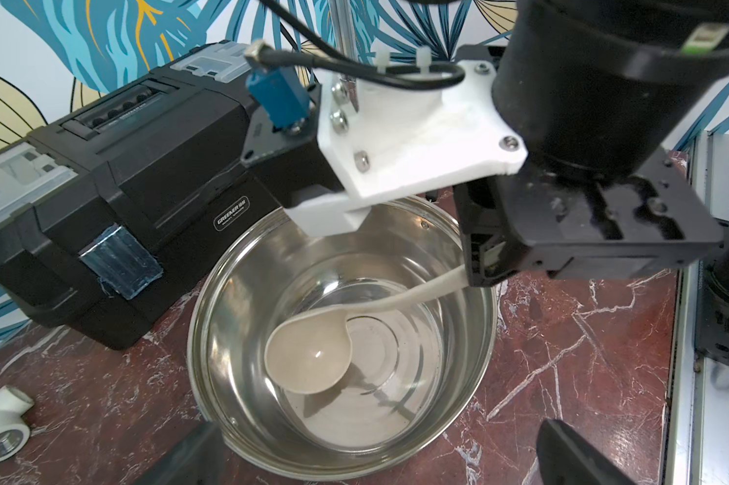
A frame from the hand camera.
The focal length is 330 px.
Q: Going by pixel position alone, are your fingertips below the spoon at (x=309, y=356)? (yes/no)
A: yes
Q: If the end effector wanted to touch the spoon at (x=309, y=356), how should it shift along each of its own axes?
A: 0.070 m to the left, then 0.154 m down, then 0.187 m forward
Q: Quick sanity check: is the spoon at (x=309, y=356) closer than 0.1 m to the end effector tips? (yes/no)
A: no
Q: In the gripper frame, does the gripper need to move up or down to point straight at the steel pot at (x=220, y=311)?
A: down
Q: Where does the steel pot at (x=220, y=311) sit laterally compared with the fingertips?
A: 0.148 m to the left
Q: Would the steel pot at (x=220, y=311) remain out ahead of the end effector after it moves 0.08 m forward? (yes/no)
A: yes
